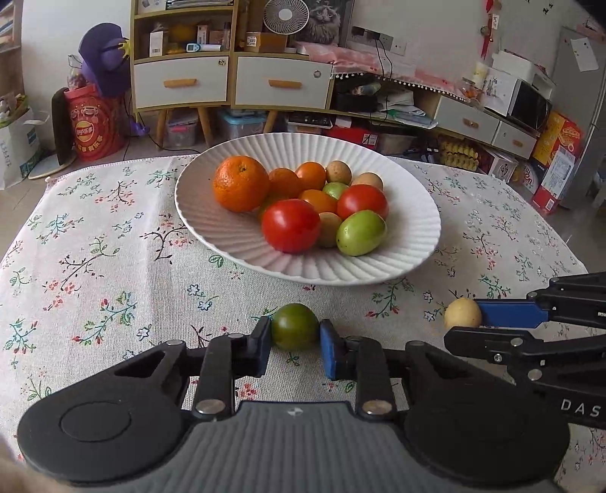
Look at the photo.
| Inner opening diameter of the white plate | 19.4 cm |
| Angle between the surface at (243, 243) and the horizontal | 28 degrees |
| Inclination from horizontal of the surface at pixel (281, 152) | 27 degrees |
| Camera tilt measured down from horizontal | 42 degrees |
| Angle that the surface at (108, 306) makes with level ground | 0 degrees |
